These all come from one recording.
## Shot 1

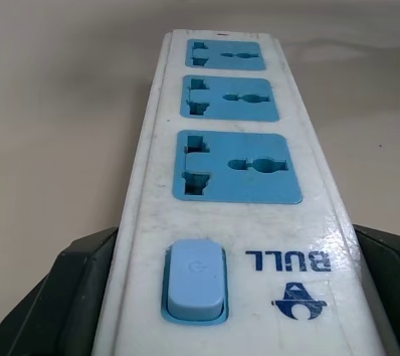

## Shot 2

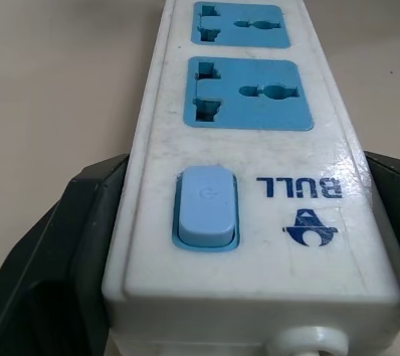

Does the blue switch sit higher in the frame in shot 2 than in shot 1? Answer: yes
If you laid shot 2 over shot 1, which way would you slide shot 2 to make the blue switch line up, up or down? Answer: down
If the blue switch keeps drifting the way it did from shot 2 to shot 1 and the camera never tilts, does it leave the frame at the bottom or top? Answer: bottom
